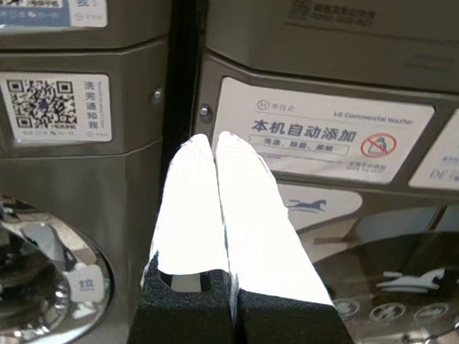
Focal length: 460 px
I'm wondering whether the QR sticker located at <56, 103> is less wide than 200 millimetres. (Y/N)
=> Y.
